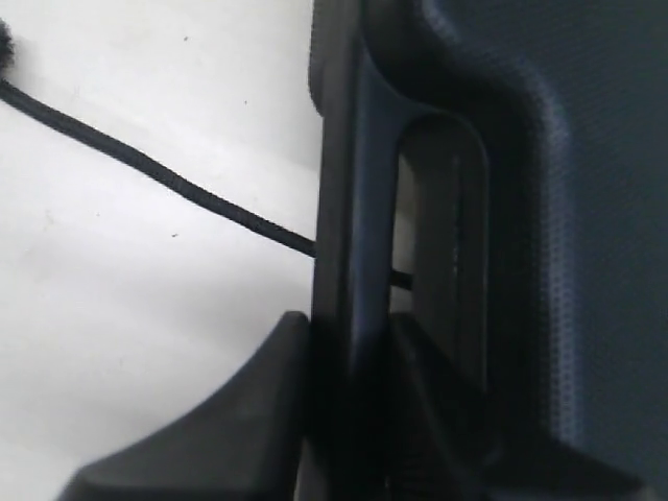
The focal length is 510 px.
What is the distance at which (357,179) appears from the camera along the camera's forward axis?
107 millimetres

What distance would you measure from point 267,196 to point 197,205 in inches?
1.18

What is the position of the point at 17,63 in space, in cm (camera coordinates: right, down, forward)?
(-13.2, -7.0, 21.7)

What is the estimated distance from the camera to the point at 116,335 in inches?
8.30

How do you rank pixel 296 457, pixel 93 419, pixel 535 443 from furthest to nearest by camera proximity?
pixel 93 419 → pixel 296 457 → pixel 535 443

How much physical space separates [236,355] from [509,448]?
0.17 metres

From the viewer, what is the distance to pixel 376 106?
0.11 meters

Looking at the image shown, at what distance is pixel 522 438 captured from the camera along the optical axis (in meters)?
0.07

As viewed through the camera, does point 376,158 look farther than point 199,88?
No

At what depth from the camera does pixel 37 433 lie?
0.668ft

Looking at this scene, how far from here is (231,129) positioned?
8.88 inches

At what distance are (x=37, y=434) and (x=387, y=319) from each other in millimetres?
170

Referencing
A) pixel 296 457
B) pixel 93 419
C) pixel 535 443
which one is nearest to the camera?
pixel 535 443

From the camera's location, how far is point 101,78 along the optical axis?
0.725 ft

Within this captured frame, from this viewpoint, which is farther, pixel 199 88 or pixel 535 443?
pixel 199 88

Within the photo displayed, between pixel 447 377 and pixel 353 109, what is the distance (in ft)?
0.19

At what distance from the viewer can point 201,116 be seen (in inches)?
8.84

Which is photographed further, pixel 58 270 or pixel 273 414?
pixel 58 270

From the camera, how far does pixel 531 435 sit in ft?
0.23

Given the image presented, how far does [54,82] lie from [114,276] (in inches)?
3.36

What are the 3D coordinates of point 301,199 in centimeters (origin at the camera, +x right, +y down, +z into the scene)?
(-1.4, -1.3, 22.6)

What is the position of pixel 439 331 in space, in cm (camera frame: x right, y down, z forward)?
(2.6, 2.5, 12.7)

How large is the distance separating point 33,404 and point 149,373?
45mm
